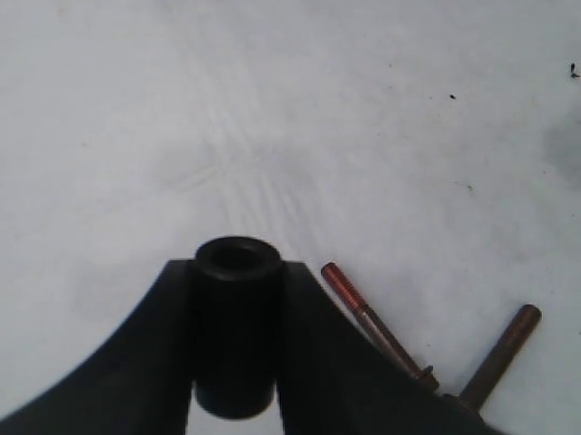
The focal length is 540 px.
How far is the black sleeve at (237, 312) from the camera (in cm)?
11.3
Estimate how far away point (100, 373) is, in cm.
7.4
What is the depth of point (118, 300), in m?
0.28
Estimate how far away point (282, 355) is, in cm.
10.6
